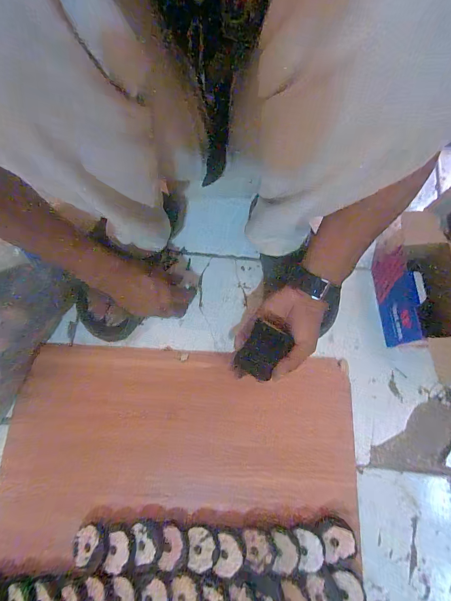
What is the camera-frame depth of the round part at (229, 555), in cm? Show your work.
Opposite edges: (231, 534), (225, 578)
Actual span across the view: about 5.4 cm
Apparent span = sqrt((231 - 225)^2 + (578 - 534)^2) = 44 px
Focal length: about 300 px
Depth = focal length * actual span / apparent span = 300 * 5.4 / 44 = 36.8 cm
